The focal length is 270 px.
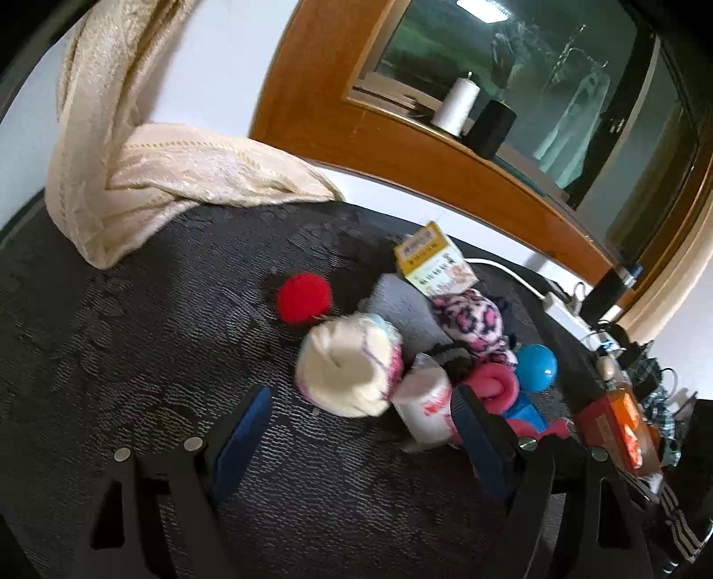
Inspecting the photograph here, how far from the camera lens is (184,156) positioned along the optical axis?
0.737 feet

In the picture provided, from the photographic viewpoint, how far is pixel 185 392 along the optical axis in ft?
0.47

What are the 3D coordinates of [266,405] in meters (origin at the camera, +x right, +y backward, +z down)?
(-0.038, -0.102, 0.037)

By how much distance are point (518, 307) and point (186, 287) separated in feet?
1.49

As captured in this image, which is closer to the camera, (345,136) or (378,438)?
(378,438)

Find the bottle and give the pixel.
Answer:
(605, 298)

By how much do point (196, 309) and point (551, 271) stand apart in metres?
0.79

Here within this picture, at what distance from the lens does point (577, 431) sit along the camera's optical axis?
0.25 meters

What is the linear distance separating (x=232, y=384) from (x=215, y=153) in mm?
261

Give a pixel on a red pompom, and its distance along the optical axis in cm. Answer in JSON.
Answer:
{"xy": [304, 297], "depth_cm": 19.1}

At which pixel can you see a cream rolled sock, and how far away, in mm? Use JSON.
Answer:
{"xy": [348, 370], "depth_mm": 158}

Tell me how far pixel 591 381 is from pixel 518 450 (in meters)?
0.47

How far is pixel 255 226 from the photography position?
27.5 cm

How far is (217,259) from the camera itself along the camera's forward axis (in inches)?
8.84

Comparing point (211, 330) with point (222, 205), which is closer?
point (211, 330)

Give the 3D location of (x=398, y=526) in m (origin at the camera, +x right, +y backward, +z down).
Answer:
(0.024, -0.132, 0.132)

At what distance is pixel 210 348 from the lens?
16.9cm

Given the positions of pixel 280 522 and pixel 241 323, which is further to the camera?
pixel 241 323

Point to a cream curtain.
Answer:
(134, 178)

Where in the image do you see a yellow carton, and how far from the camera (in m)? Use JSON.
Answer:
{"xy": [432, 263], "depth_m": 0.207}

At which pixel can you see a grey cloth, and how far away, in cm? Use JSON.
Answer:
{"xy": [401, 307], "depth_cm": 20.8}

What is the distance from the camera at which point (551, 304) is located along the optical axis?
0.45 meters

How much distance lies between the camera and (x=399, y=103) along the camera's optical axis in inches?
14.46
